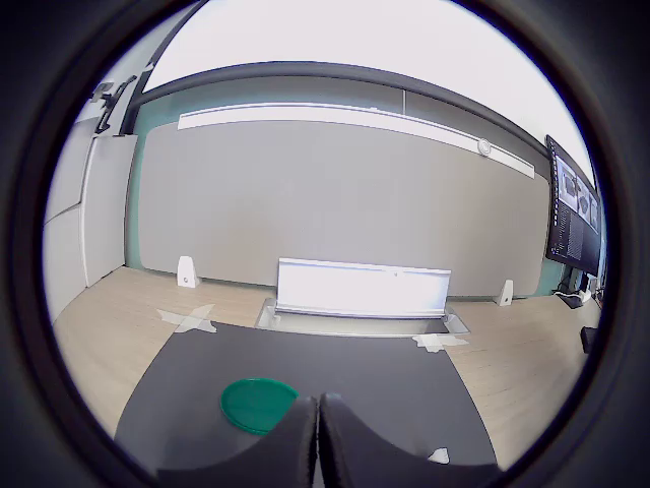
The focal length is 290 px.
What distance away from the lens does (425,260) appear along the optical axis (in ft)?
1.668

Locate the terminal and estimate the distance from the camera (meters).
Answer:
(439, 454), 0.153 meters

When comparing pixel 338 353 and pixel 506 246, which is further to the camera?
pixel 506 246

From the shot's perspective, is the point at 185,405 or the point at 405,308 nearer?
the point at 185,405

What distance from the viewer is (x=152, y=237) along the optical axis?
0.484m

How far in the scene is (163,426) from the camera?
158 millimetres

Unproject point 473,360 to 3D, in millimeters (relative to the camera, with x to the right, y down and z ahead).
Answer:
(214, 159, 334)

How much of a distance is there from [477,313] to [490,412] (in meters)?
0.308

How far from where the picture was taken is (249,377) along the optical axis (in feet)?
0.935

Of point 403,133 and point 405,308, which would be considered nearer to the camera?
point 403,133

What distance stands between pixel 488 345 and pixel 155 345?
1.664ft

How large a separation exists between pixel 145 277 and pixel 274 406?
1.436 feet

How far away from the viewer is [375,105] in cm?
47.5

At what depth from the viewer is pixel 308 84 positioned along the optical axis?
1.520 feet

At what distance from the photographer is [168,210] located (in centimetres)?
47.2

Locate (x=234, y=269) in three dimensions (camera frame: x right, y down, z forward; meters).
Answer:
(-0.171, 0.033, 0.505)

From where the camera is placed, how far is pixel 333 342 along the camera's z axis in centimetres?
38.5

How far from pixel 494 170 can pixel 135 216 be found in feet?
2.676

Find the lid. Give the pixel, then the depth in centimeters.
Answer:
(257, 404), 24.1 centimeters
